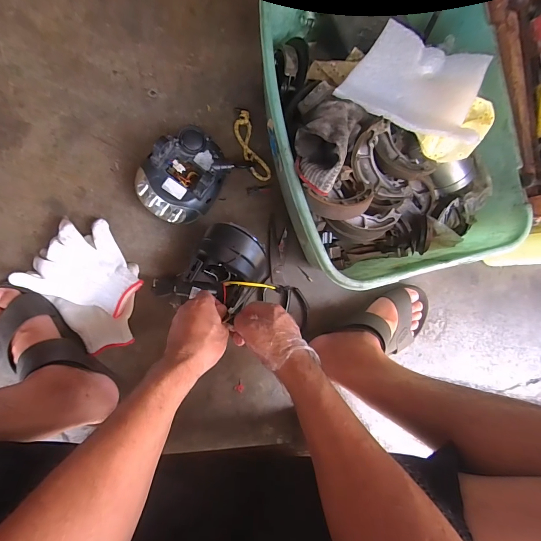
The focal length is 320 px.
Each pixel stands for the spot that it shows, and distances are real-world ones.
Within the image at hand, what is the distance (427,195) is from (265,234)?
0.882 ft

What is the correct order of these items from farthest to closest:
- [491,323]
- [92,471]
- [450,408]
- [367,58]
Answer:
[491,323], [367,58], [450,408], [92,471]

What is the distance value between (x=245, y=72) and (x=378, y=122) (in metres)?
0.294

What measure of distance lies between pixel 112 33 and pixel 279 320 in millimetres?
553

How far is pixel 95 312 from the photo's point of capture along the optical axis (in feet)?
1.672

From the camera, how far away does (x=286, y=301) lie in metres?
0.571

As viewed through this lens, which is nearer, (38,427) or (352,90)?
(38,427)

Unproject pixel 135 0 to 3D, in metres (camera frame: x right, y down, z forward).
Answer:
(-0.229, -0.458, 0.549)

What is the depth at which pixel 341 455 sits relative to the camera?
0.284 metres

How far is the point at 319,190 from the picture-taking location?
39.5cm

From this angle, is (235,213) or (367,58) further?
(235,213)

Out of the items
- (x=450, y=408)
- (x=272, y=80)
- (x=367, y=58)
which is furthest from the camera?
(x=367, y=58)

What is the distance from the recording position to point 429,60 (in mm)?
455

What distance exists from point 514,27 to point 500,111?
0.138m

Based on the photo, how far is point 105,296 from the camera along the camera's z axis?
1.632 feet

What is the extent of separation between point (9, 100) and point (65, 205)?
0.610ft

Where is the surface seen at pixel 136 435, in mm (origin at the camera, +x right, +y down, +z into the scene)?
(-114, 140, 275)

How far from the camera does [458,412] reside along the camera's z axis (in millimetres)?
337

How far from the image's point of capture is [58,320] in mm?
495

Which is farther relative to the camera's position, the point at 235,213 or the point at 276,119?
the point at 235,213

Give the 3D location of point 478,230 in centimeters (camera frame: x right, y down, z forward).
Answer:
(35.7, -6.8, 55.6)

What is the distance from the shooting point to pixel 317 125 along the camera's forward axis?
15.48 inches

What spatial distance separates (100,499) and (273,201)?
0.465m
